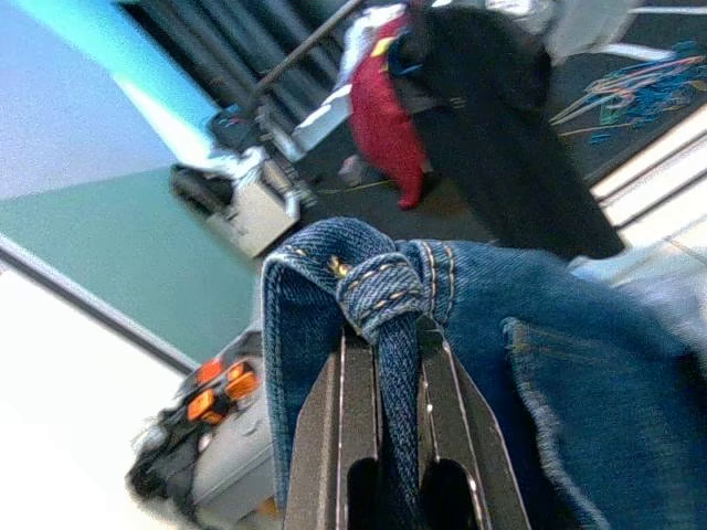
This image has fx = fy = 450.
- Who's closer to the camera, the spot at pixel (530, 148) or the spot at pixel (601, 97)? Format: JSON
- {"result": "spot at pixel (530, 148)"}
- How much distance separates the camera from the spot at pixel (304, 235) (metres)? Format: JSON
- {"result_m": 0.099}
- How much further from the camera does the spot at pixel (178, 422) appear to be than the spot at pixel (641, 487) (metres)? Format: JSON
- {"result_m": 0.995}
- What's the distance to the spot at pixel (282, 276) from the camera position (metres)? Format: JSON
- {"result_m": 0.097}
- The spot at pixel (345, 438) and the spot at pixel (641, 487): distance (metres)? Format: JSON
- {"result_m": 0.091}
